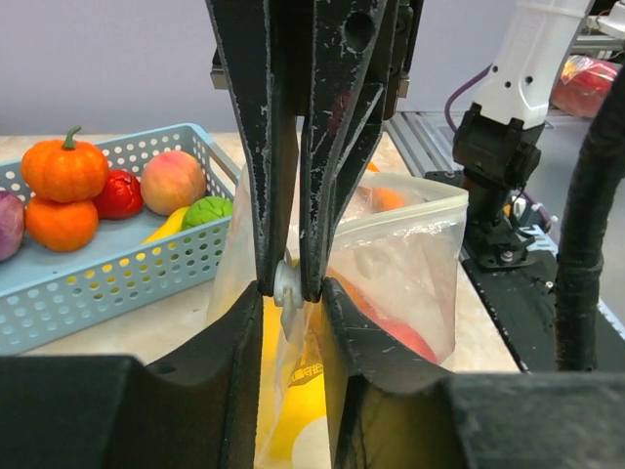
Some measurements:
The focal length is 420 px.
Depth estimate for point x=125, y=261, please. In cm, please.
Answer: approximately 36.6 cm
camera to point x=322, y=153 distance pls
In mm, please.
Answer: approximately 120 mm
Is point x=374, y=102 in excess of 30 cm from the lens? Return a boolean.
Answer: false
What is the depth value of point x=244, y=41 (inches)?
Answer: approximately 4.4 in
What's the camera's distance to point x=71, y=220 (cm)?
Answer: approximately 43.7 cm
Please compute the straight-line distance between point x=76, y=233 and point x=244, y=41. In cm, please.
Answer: approximately 41.1 cm
